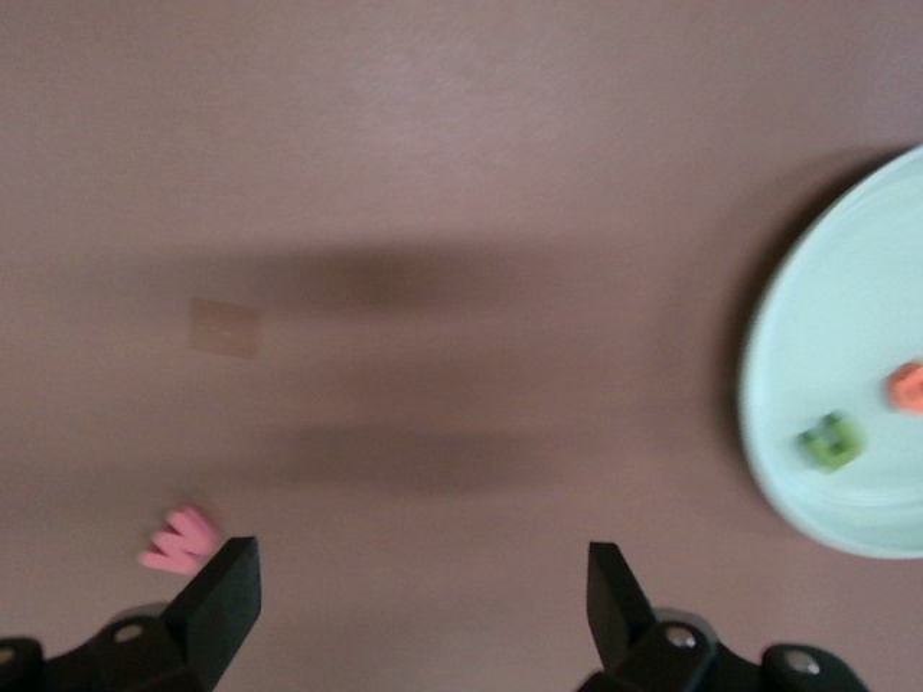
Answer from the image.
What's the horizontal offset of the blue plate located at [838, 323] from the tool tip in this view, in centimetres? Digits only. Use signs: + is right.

18.4

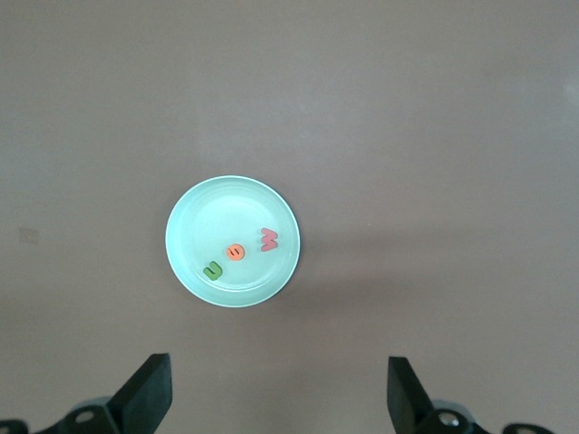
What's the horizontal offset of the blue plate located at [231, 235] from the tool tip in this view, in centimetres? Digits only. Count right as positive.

-10.0

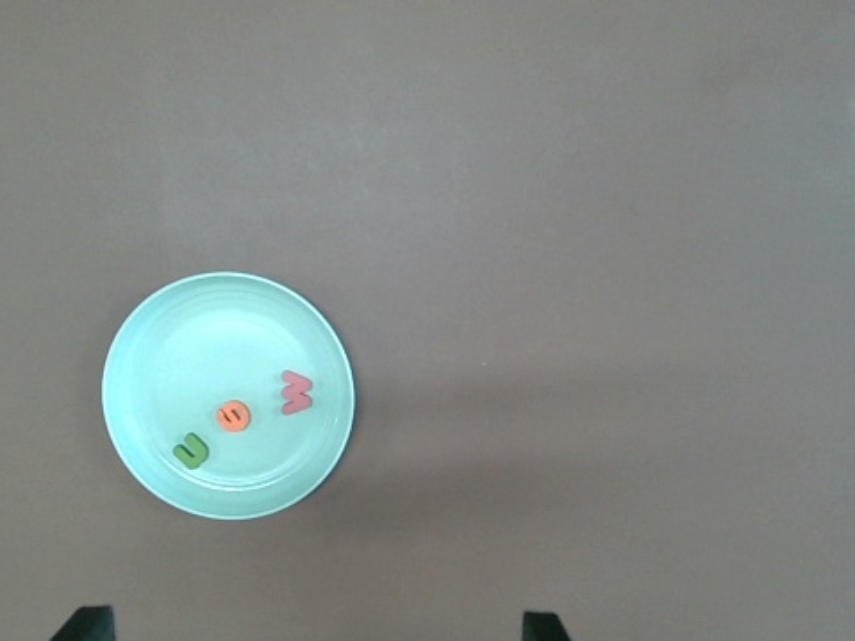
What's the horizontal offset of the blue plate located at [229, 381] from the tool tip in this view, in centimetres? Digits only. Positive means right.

-10.0

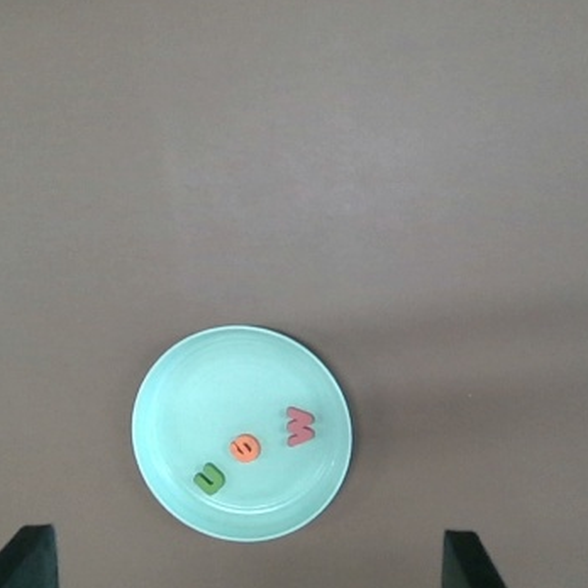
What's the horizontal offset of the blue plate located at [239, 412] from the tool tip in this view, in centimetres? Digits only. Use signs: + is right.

-4.0

